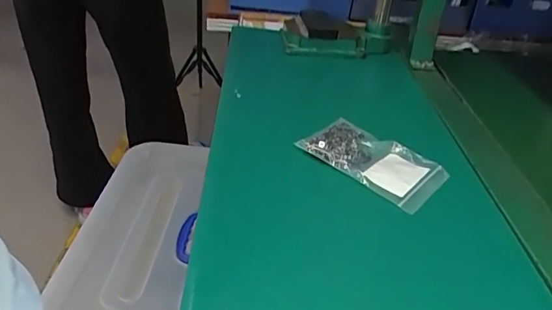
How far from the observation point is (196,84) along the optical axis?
2.459 meters

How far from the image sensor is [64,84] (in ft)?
4.347

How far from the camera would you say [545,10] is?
1.057m

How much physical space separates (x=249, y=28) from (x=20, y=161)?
111.6cm

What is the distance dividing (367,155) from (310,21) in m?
0.431

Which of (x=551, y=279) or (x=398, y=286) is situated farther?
(x=398, y=286)

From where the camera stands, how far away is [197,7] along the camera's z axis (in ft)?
6.790

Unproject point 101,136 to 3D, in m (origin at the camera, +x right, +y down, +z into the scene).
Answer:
(-0.572, -0.061, 1.590)

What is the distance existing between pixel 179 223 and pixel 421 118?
54.2 cm

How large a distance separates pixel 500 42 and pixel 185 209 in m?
0.754

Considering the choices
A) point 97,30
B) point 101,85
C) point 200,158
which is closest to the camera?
point 200,158

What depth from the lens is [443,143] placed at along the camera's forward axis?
688 millimetres

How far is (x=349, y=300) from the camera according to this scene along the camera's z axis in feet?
2.242

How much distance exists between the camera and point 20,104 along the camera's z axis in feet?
5.376

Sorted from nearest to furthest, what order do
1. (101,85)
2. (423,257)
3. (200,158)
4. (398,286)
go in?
1. (423,257)
2. (398,286)
3. (200,158)
4. (101,85)

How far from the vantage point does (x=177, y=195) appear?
1.042 m

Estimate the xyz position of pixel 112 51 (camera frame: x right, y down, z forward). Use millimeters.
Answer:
(-445, -282, 1328)

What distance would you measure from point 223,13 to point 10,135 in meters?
1.034

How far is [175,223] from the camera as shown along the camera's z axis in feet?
3.307

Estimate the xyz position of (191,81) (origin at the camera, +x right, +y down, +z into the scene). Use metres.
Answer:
(-0.431, -0.375, 2.488)

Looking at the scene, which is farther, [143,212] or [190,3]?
[190,3]

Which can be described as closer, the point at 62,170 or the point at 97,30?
the point at 97,30

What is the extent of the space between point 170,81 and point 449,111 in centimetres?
90.4
